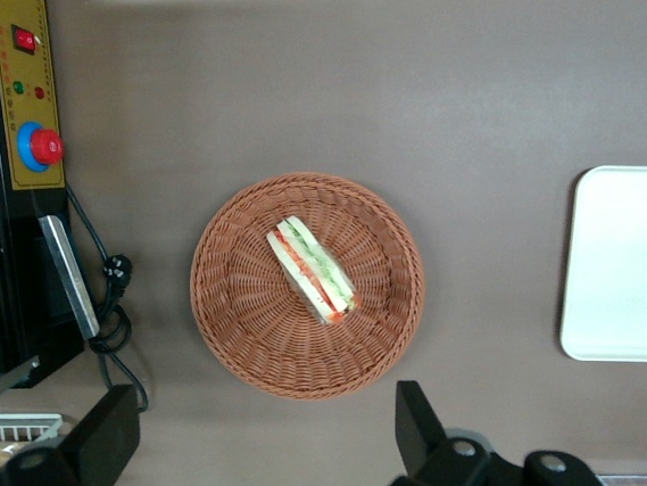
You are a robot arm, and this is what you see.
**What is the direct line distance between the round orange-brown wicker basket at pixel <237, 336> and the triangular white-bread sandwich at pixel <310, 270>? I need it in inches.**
The distance is about 6.2 inches.

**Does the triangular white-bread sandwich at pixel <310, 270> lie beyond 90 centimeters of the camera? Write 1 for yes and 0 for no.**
0

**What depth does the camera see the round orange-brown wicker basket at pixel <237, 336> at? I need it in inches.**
23.3 inches.

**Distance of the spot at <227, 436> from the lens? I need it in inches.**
Somewhere near 25.1 inches.

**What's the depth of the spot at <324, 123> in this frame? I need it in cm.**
That's 56.9 centimeters.

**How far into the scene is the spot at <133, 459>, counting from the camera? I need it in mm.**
About 647 millimeters from the camera.

